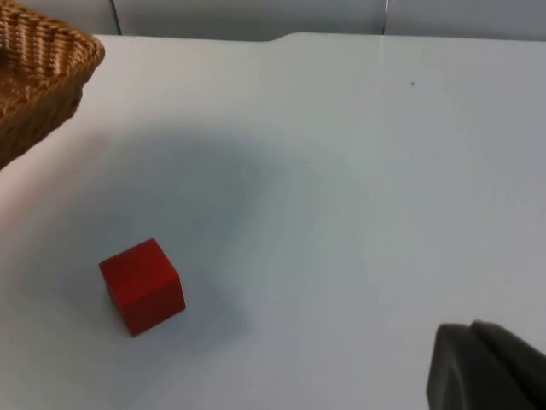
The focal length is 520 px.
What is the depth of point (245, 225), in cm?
52.4
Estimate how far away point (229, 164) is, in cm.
58.5
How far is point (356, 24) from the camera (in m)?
0.77
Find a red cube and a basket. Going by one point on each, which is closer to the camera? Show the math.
Red cube: at (142, 281), depth ~ 41.7 cm
Basket: at (48, 57), depth ~ 48.5 cm
Compare the depths: 41.7 < 48.5
Answer: red cube
